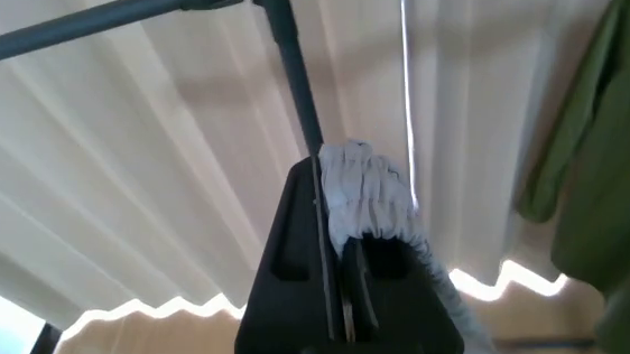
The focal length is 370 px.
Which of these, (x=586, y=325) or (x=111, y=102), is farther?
(x=586, y=325)

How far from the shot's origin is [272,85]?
628mm

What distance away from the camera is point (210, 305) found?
1.28 m

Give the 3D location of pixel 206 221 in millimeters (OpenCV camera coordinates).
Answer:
(-275, 113, 909)

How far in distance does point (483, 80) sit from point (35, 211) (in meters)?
1.05

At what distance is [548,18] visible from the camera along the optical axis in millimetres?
541

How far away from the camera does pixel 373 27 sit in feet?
1.80

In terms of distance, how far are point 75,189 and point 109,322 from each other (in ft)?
2.65

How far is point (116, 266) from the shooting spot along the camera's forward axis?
107.2 centimetres

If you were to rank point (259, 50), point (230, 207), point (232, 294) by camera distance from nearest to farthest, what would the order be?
1. point (259, 50)
2. point (230, 207)
3. point (232, 294)

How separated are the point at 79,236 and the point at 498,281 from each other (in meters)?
1.24

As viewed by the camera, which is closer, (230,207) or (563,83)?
(563,83)

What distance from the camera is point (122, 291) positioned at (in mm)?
1198

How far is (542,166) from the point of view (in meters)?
0.76

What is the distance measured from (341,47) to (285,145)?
0.762ft

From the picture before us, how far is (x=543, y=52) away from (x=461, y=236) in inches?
19.62

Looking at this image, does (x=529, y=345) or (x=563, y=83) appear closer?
(x=563, y=83)

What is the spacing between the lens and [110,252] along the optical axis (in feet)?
3.33

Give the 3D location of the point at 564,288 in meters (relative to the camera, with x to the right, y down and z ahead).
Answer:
(0.749, 0.336, 1.101)

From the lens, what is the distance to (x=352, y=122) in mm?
679

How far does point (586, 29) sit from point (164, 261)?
3.601ft

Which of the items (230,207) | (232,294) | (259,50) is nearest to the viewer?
(259,50)

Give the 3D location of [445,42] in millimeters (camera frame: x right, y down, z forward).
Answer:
(199, -207, 565)
